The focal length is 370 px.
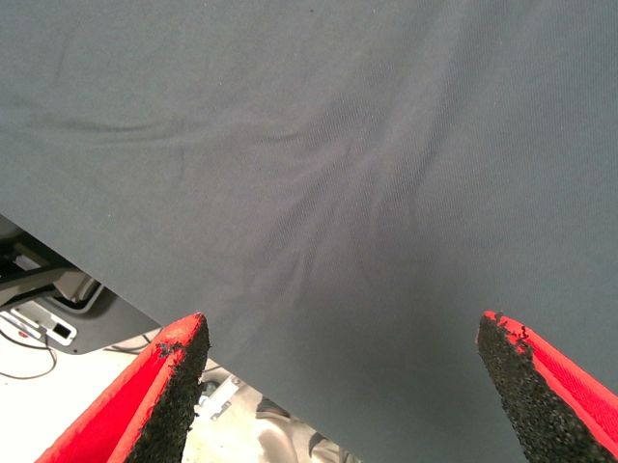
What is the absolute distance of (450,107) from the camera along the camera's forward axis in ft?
0.605

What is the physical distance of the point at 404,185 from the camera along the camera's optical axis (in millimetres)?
196

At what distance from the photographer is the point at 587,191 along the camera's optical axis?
19.3 centimetres

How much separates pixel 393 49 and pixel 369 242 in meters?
0.098

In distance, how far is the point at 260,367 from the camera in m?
0.230

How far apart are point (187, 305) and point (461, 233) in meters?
0.161

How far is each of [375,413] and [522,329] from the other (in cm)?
17.7

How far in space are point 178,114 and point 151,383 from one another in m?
0.157

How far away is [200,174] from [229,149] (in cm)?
2.1

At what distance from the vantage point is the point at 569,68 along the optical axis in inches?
6.98

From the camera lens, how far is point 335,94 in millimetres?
185

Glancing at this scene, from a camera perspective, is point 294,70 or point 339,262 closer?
point 294,70

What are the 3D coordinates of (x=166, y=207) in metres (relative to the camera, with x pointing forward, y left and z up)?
(0.206, 0.081, 0.017)

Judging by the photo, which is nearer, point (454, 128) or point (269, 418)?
point (454, 128)

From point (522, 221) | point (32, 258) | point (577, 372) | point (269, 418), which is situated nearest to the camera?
point (577, 372)

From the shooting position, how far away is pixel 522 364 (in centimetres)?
7.7

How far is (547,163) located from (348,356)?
15.2 centimetres

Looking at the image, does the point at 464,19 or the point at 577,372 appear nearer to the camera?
the point at 577,372

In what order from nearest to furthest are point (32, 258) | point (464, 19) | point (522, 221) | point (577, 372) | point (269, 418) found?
point (577, 372) → point (464, 19) → point (522, 221) → point (32, 258) → point (269, 418)

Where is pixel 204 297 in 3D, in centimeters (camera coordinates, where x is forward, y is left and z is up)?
(21.9, 6.3, -3.5)

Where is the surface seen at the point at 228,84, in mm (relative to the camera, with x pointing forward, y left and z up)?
(187, 42, 78)

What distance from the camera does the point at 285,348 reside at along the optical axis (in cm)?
22.6

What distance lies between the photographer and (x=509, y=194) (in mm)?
195
